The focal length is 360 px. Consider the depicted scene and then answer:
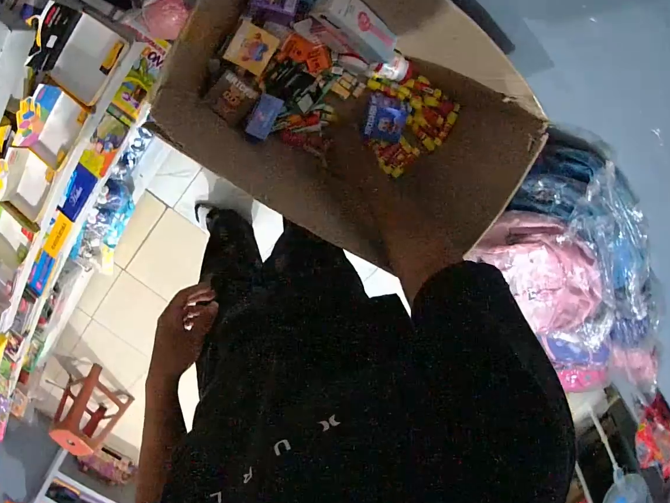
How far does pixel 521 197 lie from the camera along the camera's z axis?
0.676 meters

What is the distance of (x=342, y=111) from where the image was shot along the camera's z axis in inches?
27.59

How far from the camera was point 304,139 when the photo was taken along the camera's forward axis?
2.288 ft

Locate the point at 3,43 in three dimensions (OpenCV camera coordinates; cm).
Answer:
(-28.0, -18.7, 17.5)

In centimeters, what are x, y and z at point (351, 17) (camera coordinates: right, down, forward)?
(4.9, -37.3, 50.0)

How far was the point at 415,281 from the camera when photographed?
45.5cm

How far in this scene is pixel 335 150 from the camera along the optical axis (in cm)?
72.2

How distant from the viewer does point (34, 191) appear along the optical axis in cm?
52.0

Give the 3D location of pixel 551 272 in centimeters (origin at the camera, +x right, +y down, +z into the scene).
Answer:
(45.6, 5.1, 64.8)

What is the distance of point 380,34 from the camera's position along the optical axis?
0.552 meters

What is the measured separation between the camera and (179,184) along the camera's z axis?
1247 millimetres

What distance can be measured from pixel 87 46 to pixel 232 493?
77.6 centimetres

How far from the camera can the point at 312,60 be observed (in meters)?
0.607
